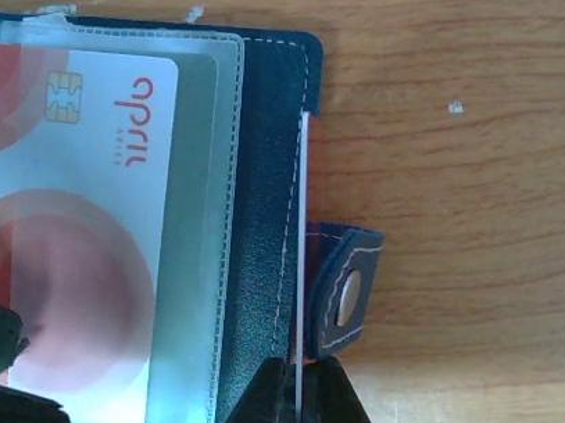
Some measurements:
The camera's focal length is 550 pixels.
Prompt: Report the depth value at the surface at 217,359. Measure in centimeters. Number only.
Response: 12.1

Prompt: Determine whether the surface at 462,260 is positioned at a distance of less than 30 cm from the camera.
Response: Yes

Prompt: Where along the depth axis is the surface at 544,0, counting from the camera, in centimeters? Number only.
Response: 11.3

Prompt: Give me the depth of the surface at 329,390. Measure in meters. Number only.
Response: 0.077

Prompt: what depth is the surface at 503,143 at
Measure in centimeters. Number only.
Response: 11.7

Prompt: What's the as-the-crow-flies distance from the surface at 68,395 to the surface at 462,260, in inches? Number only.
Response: 3.8

